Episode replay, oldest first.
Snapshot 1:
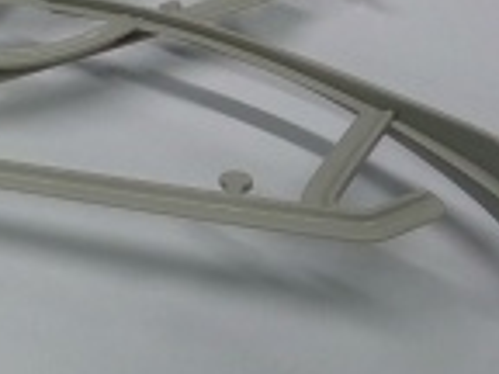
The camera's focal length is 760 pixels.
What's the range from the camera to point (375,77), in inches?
12.2 in.
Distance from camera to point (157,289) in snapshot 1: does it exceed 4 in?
Yes.
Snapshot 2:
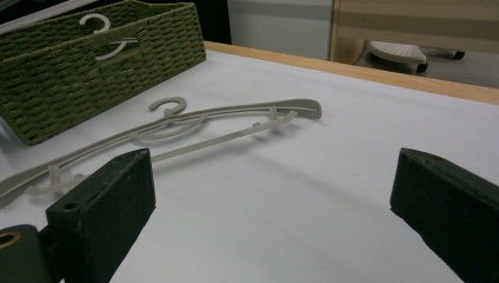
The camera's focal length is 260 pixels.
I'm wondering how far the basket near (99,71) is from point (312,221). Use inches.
16.2 in.
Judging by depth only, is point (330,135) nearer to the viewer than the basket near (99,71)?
Yes.
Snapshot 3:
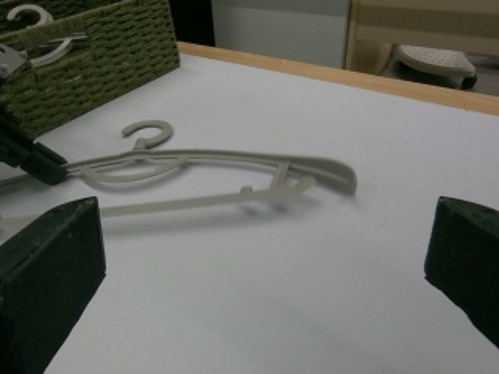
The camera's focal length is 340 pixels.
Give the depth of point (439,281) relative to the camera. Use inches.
3.5 in.
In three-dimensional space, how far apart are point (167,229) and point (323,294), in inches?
5.4 in.
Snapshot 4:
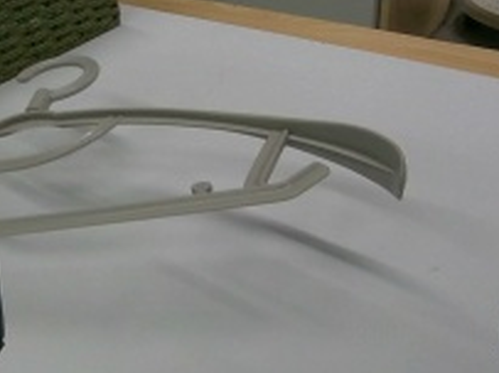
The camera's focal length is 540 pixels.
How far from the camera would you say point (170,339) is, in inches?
10.1 in.
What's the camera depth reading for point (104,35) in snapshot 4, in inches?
22.4 in.
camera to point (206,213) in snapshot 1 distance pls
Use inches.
9.3 in.
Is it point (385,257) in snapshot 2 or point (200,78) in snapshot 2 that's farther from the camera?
Point (200,78) in snapshot 2.
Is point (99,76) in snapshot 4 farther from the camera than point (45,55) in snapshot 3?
Yes.
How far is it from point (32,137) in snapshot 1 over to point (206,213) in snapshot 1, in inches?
3.5 in.
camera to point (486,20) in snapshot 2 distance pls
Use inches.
42.2 in.
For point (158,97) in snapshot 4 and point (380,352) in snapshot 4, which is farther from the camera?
Point (158,97) in snapshot 4.
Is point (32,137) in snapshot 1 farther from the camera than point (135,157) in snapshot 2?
Yes.
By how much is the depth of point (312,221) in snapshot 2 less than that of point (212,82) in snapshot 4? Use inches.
8.7 in.
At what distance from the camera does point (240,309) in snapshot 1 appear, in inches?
9.4 in.
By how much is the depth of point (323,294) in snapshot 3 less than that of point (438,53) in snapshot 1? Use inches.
3.3 in.
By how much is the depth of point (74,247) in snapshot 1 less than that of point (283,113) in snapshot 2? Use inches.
4.9 in.
